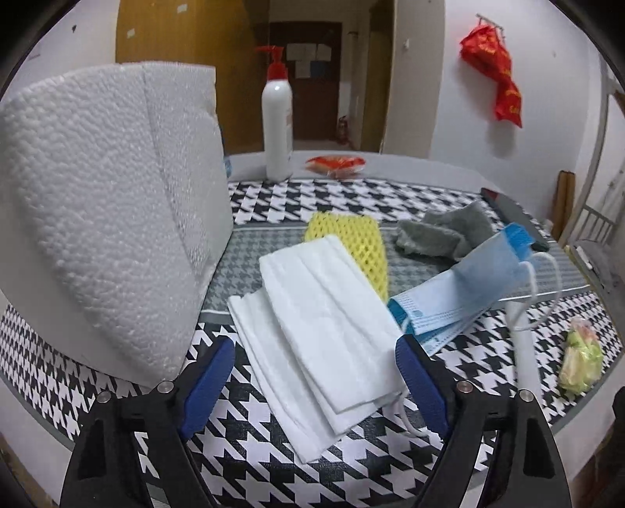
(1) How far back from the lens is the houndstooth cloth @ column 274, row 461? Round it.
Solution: 9 cm.
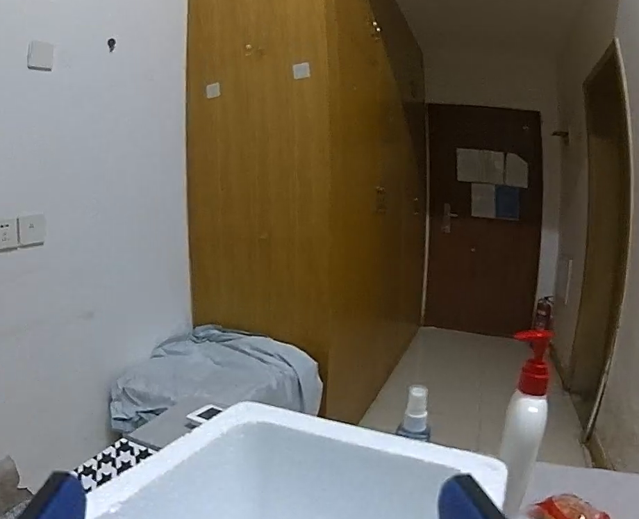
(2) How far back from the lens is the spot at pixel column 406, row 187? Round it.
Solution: 275 cm.
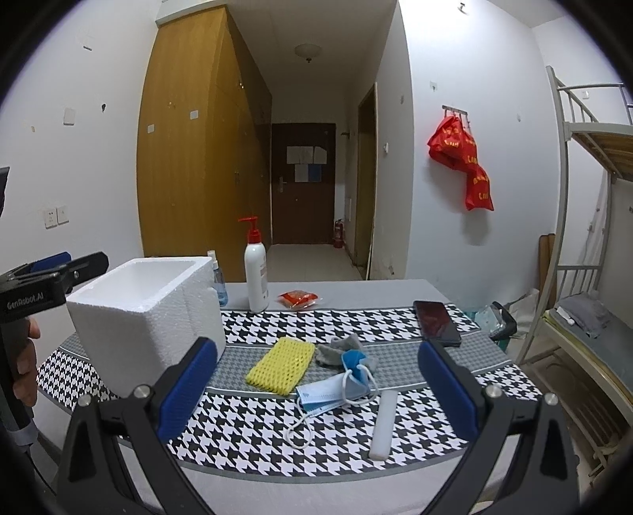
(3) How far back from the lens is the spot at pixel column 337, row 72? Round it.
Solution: 238 cm.
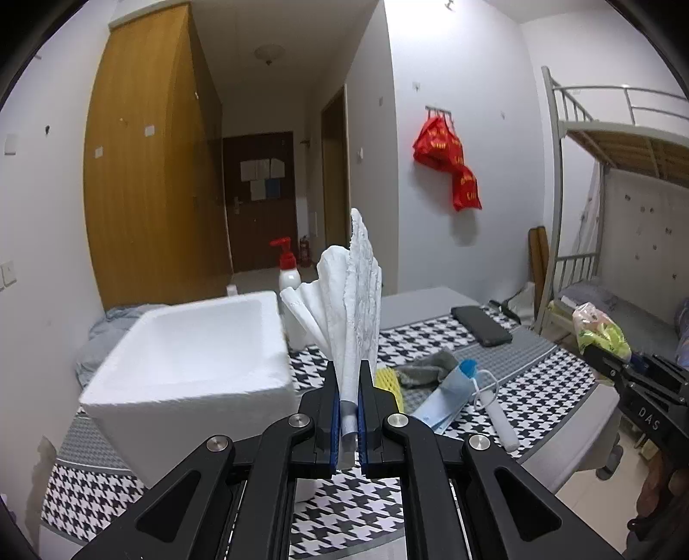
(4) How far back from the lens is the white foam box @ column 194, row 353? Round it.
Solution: 28 cm.
